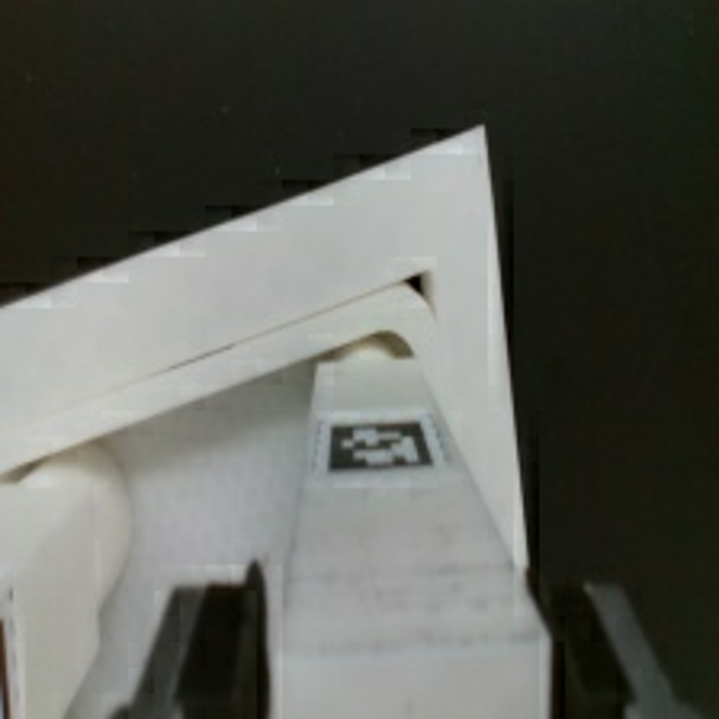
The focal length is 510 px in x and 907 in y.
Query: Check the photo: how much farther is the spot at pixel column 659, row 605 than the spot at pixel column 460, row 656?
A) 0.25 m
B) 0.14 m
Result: B)
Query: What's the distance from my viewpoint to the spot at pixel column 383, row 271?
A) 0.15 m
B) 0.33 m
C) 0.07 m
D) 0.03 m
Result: A)
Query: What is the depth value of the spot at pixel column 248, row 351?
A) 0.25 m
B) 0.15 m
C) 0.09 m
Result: B)
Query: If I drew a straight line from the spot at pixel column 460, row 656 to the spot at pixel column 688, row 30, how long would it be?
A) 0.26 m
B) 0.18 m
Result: B)
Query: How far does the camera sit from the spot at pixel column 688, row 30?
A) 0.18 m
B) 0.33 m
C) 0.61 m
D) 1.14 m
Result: A)
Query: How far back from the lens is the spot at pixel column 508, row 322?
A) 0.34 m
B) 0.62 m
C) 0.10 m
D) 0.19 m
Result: D)
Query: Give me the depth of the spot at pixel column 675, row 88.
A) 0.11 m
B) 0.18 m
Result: B)
